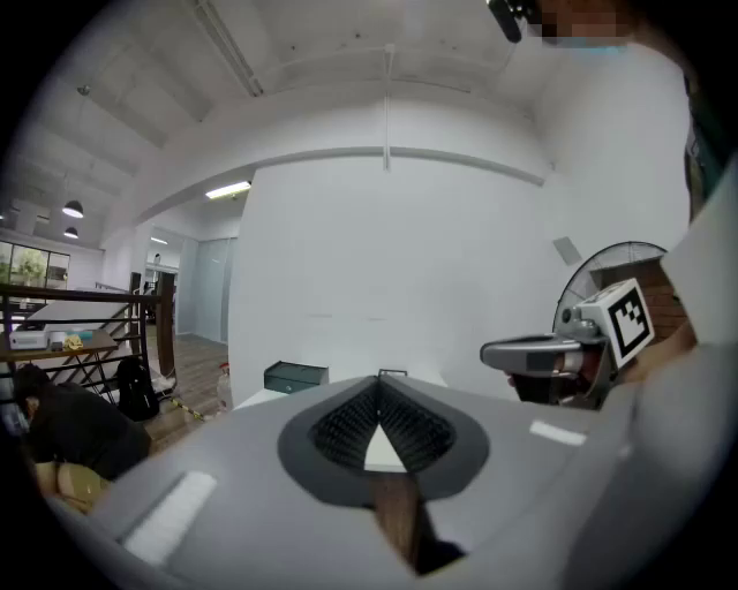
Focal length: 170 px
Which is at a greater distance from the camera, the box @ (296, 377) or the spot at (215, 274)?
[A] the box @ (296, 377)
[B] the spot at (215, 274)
[B]
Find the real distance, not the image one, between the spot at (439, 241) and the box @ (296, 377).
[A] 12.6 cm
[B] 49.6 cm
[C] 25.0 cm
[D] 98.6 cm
[D]
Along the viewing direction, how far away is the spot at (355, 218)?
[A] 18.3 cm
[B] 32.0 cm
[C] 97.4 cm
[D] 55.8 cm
[C]
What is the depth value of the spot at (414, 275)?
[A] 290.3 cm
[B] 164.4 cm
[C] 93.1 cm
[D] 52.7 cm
[C]
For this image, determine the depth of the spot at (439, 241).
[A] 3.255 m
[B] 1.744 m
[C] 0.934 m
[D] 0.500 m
[C]
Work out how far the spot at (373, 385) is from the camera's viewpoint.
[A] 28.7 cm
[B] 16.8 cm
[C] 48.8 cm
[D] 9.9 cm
[D]
